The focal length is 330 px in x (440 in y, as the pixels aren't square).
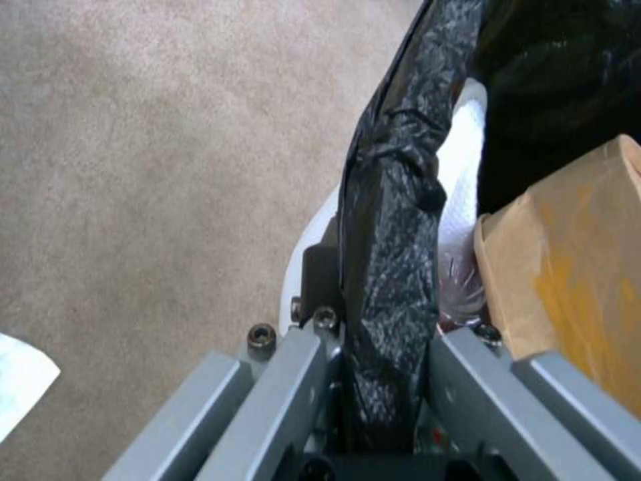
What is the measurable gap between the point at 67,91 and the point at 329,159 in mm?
499

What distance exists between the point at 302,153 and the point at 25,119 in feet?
1.54

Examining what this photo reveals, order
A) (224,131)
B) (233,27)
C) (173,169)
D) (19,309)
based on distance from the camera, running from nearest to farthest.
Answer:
(19,309) < (173,169) < (224,131) < (233,27)

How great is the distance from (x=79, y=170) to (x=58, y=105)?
9.1 cm

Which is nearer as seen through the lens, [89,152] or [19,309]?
[19,309]

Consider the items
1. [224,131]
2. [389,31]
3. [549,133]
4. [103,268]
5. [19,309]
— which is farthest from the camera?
[389,31]

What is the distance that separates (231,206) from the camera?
59.1cm

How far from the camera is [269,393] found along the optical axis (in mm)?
72

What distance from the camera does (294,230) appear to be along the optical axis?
25.60 inches

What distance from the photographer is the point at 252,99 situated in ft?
2.32

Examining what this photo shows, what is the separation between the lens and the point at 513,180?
0.21 m

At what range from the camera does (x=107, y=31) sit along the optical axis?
1.935 ft

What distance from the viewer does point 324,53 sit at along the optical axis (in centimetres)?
90.8

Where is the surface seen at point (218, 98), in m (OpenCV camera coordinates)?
(-0.205, -0.214, 0.660)

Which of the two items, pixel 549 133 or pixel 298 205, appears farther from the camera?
pixel 298 205

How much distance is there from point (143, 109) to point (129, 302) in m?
0.26

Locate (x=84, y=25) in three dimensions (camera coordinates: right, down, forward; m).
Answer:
(-0.416, -0.284, 0.573)

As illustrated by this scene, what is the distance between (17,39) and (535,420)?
73.0 cm

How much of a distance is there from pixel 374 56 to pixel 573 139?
95.0cm

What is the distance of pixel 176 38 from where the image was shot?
663 millimetres

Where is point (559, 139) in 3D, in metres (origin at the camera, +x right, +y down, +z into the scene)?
(0.137, -0.043, 0.186)

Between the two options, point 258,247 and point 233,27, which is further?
point 233,27

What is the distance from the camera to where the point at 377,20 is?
1138 millimetres
